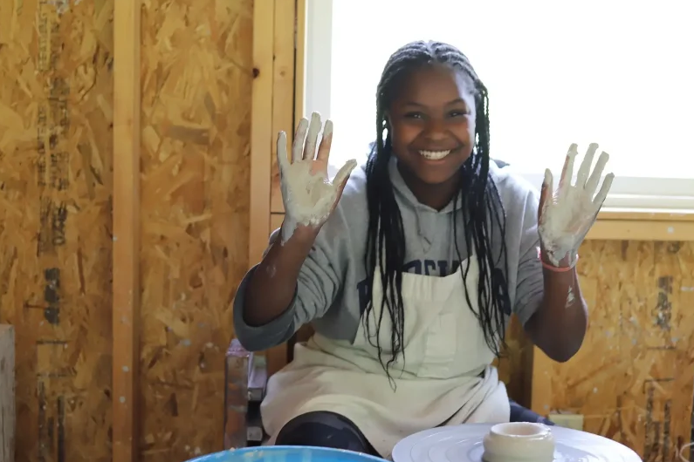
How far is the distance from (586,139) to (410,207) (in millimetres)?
661

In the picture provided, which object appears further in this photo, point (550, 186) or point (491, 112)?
point (491, 112)

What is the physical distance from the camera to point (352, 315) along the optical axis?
184cm

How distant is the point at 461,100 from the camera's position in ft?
5.84

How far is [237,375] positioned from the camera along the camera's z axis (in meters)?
1.82

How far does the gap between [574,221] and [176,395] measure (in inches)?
46.2

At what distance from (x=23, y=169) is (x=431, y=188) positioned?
3.46 ft

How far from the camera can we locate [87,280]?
87.7 inches

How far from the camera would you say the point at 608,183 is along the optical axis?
63.2 inches

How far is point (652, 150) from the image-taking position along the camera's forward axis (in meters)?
2.29

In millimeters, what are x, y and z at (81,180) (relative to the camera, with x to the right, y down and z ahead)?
(-675, -130, 2196)

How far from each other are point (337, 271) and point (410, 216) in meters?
0.20

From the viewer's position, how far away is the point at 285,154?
1586mm

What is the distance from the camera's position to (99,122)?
2174 mm

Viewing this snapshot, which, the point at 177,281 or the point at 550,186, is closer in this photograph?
the point at 550,186

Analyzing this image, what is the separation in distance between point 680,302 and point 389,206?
3.02 feet

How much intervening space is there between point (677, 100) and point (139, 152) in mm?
1415

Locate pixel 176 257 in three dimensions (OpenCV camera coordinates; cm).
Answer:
(-44, 7, 222)

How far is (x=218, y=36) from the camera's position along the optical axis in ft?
7.03

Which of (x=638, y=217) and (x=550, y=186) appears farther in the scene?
(x=638, y=217)

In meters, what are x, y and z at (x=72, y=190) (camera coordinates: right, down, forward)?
(-0.70, -0.10, 2.20)
